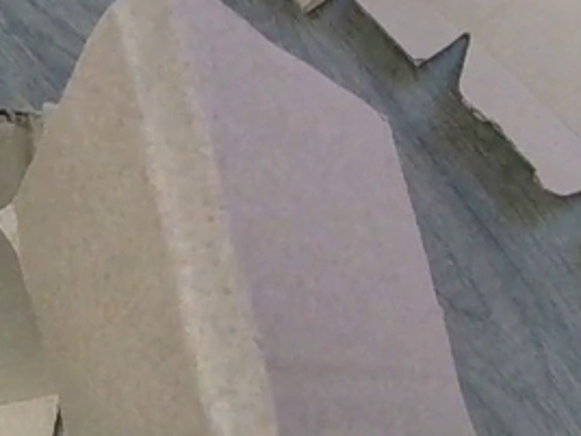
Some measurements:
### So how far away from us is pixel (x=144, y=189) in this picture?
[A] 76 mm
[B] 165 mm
A

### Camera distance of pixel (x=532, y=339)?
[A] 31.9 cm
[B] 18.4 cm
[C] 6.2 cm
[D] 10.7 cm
A

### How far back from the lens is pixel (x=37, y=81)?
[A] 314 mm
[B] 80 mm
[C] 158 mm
A

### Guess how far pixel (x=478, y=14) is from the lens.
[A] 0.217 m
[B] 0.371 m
B

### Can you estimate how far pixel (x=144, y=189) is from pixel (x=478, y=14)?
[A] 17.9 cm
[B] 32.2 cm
B

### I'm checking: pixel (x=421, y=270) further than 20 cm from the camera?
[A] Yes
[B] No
B

